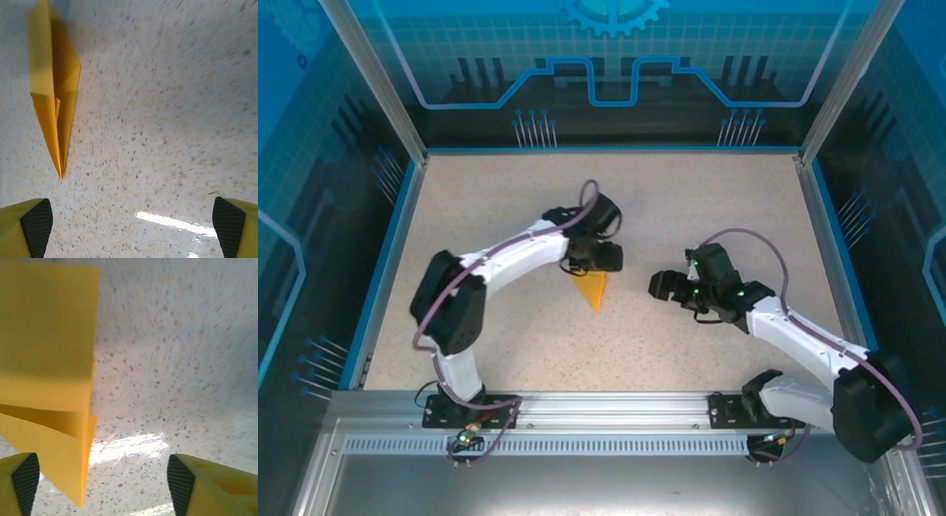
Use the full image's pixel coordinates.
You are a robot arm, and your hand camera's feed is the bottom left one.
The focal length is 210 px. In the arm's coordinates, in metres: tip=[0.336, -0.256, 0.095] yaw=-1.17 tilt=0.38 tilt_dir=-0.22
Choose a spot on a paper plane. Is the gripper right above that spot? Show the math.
Paper plane: at (30, 360)
Going straight down, the gripper lands at: (83, 419)
Error right in the picture: about -0.037 m
Error up in the picture: about 0.044 m
Picture right, in the arm's axes = (cos(yaw), sin(yaw)) = (cos(-1.17), sin(-1.17)) = (0.390, -0.921)
Picture up, in the arm's axes = (-sin(yaw), cos(yaw)) = (0.921, 0.390)
Move = error right * picture right + error up * picture up = -0.037 * (0.390, -0.921) + 0.044 * (0.921, 0.390) = (0.026, 0.051) m
Goal = tip + move = (0.336, -0.256) + (0.026, 0.051) = (0.362, -0.205) m
Length of the move = sqrt(0.026^2 + 0.051^2) = 0.057 m
Lined up (within 0.02 m)? 0.057 >= 0.02, so no
